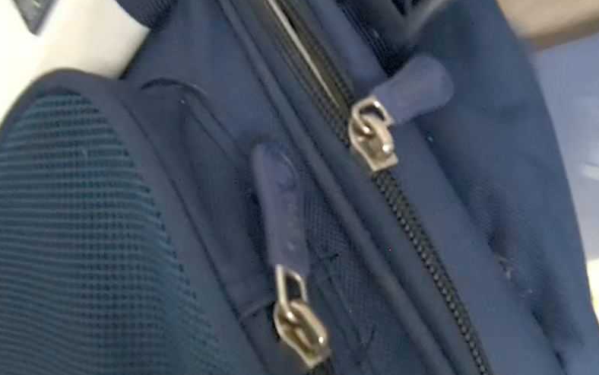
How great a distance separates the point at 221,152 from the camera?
0.115m

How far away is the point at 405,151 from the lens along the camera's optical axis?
11.2 cm

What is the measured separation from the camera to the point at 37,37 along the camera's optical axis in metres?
0.146

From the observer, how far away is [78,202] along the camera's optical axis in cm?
11.8

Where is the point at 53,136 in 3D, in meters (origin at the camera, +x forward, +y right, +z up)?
(0.122, -0.057, 0.011)

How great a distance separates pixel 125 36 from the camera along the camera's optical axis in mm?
132

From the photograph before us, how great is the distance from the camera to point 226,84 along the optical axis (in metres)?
0.118

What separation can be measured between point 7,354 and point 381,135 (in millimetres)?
115

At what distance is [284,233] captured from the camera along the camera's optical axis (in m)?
0.099

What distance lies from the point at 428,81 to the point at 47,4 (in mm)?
103

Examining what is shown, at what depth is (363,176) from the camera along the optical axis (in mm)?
106

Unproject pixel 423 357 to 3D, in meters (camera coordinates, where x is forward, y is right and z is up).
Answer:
(0.097, 0.025, -0.031)

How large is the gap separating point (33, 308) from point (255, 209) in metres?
0.068

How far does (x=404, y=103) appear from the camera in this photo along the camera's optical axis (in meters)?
0.109

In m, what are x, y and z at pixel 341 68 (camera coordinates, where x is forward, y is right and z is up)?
(0.111, 0.009, 0.023)
